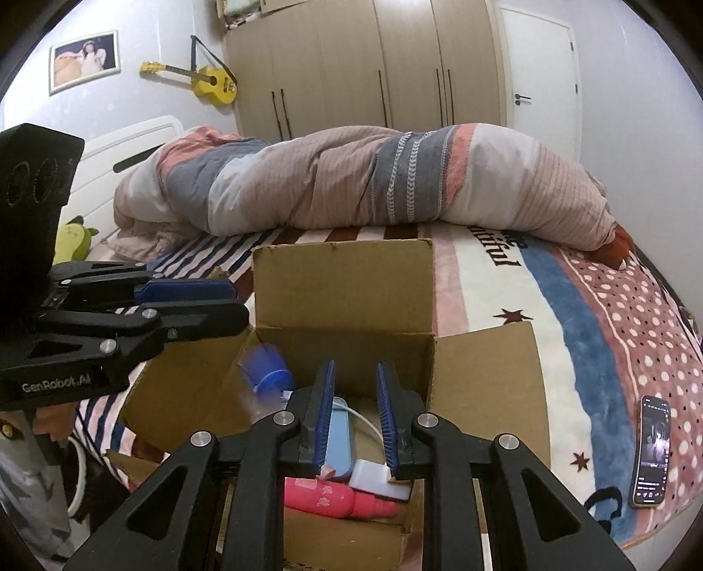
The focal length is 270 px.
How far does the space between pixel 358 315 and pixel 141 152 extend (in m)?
1.61

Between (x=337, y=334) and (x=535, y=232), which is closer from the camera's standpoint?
(x=337, y=334)

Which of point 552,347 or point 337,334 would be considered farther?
point 552,347

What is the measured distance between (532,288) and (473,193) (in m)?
0.21

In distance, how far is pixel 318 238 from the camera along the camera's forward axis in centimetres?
62.6

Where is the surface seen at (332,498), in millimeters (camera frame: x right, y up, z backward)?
(-13, -152, -165)

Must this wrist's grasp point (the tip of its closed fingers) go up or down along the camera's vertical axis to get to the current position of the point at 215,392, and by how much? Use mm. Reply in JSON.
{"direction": "down", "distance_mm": 33}

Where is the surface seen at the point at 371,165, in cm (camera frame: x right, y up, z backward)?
(4.2, 27.5, -50.6)

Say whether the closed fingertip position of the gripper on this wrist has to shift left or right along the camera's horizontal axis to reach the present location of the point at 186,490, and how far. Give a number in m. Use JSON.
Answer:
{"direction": "left", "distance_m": 0.042}

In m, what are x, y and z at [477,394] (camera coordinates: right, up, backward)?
(0.072, -0.054, -0.136)

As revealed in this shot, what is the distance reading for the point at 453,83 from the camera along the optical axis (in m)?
1.35

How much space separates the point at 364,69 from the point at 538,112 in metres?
1.66

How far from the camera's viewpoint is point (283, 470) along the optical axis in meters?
0.07

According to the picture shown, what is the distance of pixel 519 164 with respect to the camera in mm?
390

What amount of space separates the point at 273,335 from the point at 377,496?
6.58 inches

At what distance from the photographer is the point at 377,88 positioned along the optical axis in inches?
59.52

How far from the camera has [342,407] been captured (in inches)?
9.33

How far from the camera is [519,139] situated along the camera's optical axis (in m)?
0.39

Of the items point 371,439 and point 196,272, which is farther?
point 196,272

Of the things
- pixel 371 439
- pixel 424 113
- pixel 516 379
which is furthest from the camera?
pixel 424 113

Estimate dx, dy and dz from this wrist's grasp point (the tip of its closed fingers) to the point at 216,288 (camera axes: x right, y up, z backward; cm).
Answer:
(-7.6, 4.2, -1.0)

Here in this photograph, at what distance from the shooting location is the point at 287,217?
646mm

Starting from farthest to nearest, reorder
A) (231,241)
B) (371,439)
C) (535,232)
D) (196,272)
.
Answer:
1. (231,241)
2. (196,272)
3. (535,232)
4. (371,439)

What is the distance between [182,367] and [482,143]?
0.56 m

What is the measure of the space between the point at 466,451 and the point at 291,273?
0.18 meters

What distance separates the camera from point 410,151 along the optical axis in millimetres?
469

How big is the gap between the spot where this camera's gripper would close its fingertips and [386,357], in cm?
9.3
